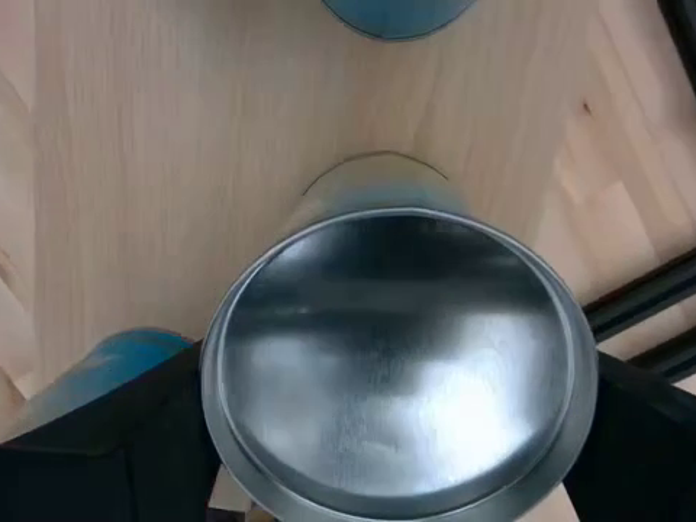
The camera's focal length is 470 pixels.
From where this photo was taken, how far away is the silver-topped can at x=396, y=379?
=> 3.2 in.
